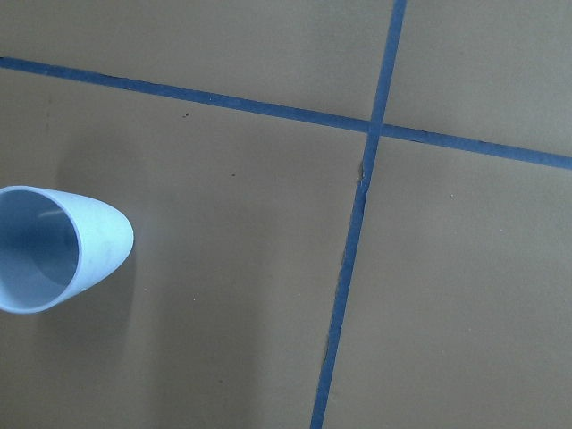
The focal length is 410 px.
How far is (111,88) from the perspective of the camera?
0.355m

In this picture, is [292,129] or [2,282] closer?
[2,282]

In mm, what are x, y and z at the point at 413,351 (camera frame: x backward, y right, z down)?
(-348, 106, 117)

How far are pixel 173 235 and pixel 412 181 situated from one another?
0.207m

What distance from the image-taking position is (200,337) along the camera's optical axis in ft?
1.168

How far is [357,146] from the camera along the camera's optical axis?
1.134 ft

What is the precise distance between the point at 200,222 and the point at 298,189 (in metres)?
0.088

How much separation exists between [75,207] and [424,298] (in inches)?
10.80

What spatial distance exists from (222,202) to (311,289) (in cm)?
10.6

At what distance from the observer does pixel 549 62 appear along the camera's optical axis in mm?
337

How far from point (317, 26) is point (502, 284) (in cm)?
26.5

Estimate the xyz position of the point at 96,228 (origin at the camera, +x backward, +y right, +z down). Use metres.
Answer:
(-0.276, -0.127, 0.010)

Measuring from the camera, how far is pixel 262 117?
0.349 m

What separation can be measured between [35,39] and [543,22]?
0.429m

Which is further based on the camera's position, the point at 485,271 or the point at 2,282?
the point at 485,271

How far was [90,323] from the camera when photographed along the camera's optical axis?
14.18 inches

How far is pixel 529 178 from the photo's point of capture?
340mm

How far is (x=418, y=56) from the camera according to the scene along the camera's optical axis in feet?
1.121

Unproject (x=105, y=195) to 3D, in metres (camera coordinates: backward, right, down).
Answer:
(-0.357, -0.156, -0.015)

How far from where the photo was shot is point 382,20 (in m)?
0.342

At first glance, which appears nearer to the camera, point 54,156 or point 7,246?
point 7,246
